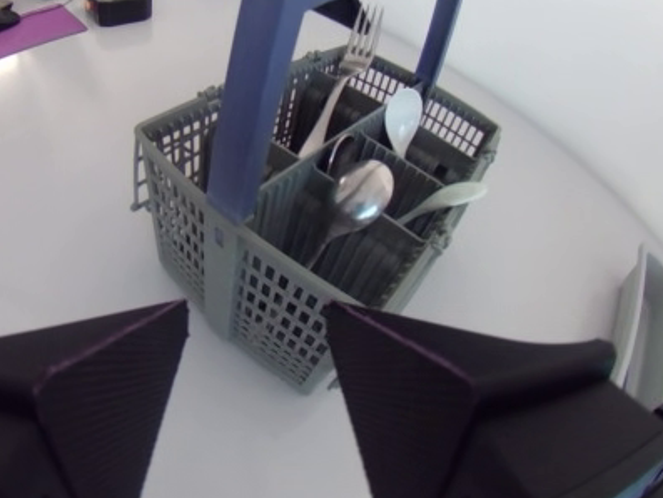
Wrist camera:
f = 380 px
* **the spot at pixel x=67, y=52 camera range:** 411 mm
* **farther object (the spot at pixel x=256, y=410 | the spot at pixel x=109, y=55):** The spot at pixel x=109, y=55
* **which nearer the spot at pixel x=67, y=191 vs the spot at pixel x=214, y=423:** The spot at pixel x=214, y=423
